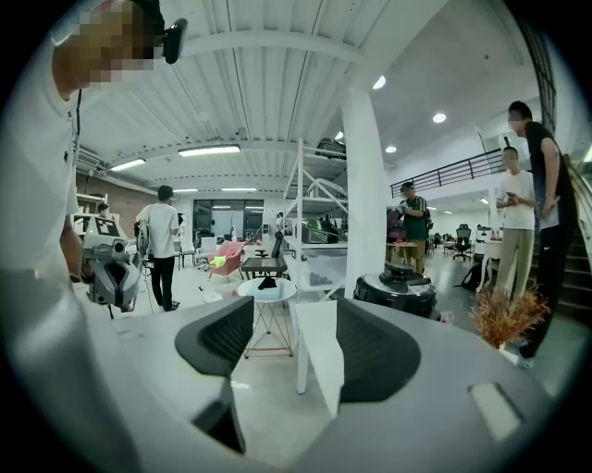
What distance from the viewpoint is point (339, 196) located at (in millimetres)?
1403

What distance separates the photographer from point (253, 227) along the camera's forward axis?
17.279 feet

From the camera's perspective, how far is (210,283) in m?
2.607

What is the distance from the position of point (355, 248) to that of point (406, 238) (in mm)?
1299

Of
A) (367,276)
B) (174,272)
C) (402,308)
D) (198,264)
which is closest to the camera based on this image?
(402,308)

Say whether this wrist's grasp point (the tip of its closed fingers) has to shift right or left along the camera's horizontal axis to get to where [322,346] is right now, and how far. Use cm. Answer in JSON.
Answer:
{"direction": "right", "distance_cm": 9.5}

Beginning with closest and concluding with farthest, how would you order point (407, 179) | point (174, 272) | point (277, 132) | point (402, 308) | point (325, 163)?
point (402, 308) → point (325, 163) → point (277, 132) → point (174, 272) → point (407, 179)

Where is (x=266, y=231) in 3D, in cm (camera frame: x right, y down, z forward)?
(-117.0, -3.1, 543.9)

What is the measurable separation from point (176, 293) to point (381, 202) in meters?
3.279

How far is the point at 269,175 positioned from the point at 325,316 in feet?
15.003

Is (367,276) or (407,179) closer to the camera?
(367,276)

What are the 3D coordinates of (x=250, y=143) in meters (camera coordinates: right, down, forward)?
(-0.910, -1.744, 2.411)

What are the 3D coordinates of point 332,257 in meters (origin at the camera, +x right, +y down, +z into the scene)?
(0.355, 0.248, 1.341)

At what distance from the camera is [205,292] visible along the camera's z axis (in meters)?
2.169

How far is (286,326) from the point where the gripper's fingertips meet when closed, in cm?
178.0

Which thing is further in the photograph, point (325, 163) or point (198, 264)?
point (198, 264)

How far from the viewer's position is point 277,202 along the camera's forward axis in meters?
5.361

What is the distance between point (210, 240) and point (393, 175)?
8792 mm

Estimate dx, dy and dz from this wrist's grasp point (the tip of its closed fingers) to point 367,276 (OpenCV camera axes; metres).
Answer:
(0.243, 0.095, 0.318)

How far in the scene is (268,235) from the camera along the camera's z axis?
5.449 metres

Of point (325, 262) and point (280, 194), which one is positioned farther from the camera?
point (280, 194)

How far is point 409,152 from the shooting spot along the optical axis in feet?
16.121

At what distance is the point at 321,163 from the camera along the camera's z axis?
138.3cm

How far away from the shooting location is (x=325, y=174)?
1.662 metres

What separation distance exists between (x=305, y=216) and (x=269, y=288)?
1.605 m

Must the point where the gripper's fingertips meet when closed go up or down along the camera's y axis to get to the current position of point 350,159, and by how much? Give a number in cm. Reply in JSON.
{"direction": "up", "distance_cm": 72.4}

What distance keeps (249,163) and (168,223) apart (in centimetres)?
276.9
